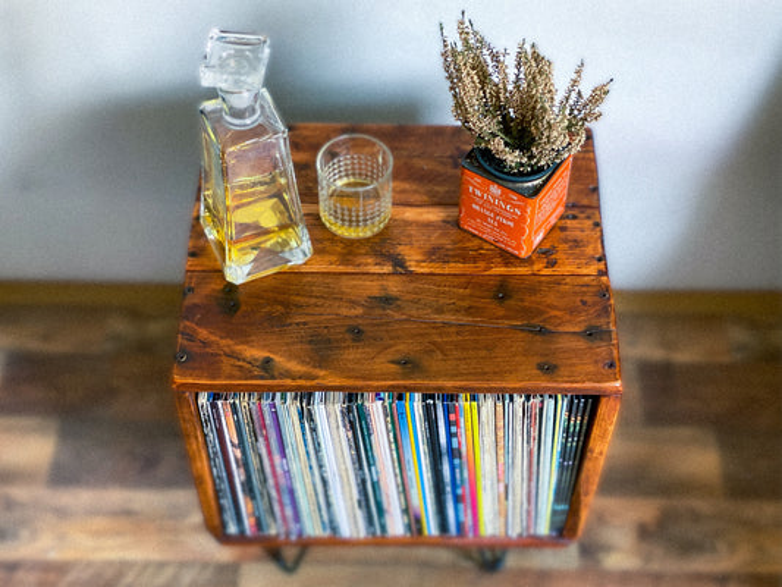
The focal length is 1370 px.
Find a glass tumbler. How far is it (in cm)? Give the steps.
Location: (355, 185)
Edge pixels: (354, 135), (357, 238)
Span in pixels = √((357 - 354)² + (238 - 135)²) = 103 px
Real span ≈ 10.2 cm
Distance = focal length × real span / span in pixels = 1370 × 10.2 / 103 = 135.7 cm
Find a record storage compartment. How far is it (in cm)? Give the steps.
Location: (402, 372)
Edge pixels: (182, 424), (614, 323)
Span in pixels = √((614 - 182)² + (424 - 323)²) = 444 px
Real span ≈ 43.4 cm
Distance = focal length × real span / span in pixels = 1370 × 43.4 / 444 = 133.9 cm
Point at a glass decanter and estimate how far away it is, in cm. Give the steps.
Location: (247, 165)
Edge pixels: (229, 33), (261, 273)
Span in pixels = √((261 - 229)² + (273 - 33)²) = 242 px
Real span ≈ 22.6 cm
Distance = focal length × real span / span in pixels = 1370 × 22.6 / 242 = 127.9 cm
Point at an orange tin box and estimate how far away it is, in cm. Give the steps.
Location: (511, 207)
Edge pixels: (459, 203), (564, 210)
Span in pixels = √((564 - 459)² + (210 - 203)²) = 105 px
Real span ≈ 10.0 cm
Distance = focal length × real span / span in pixels = 1370 × 10.0 / 105 = 130.5 cm
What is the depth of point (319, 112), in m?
1.55
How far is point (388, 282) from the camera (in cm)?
133.7
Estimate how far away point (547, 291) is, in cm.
132.7
